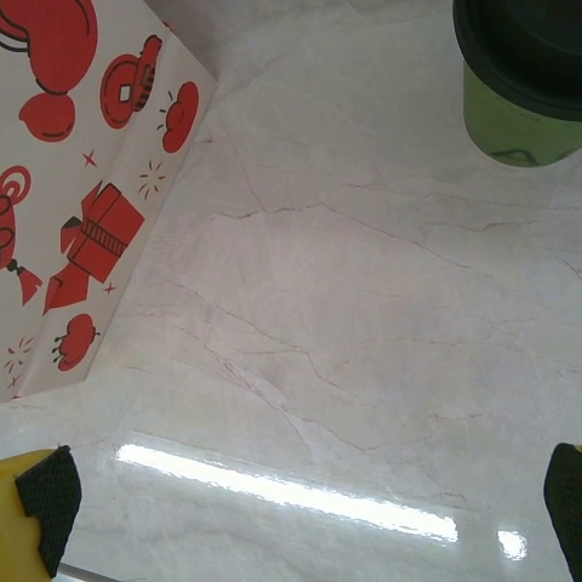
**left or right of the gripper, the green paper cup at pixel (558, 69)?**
right

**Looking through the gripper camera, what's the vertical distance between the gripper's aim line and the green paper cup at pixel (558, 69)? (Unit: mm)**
up: 70

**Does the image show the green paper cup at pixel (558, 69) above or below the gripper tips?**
above

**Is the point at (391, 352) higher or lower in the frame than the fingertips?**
higher

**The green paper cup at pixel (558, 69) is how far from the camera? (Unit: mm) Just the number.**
144

